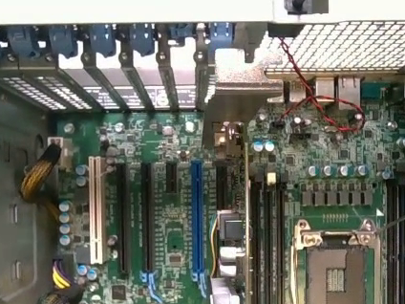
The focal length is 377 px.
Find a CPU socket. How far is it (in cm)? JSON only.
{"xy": [334, 274], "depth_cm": 31.5}
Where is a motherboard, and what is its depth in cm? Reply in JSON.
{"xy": [167, 255], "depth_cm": 31.5}
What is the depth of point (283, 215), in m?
0.311
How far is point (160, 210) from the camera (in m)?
0.314
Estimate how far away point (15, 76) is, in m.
0.212
